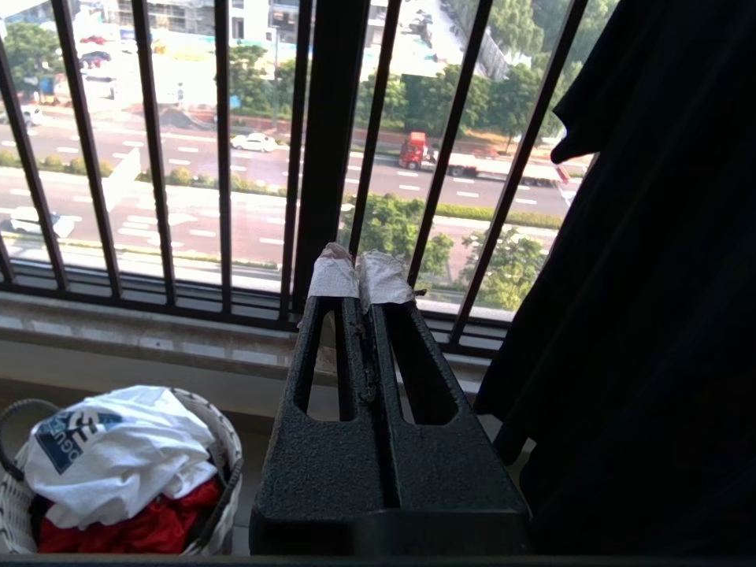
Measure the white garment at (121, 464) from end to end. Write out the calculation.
Real size: about 19.8 cm
Endpoints: (94, 396), (140, 510)
Size in pixels = sqrt((140 - 94)^2 + (510 - 396)^2) = 123 px
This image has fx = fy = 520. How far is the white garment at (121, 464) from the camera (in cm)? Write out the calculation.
Depth = focal length * real size / size in pixels = 520 * 19.8 / 123 = 83.7 cm
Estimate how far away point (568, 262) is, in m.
0.533
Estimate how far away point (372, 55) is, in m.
0.815
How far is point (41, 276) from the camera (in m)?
1.186
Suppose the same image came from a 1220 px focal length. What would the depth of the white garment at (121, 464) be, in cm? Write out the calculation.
Depth = focal length * real size / size in pixels = 1220 * 19.8 / 123 = 196.4 cm
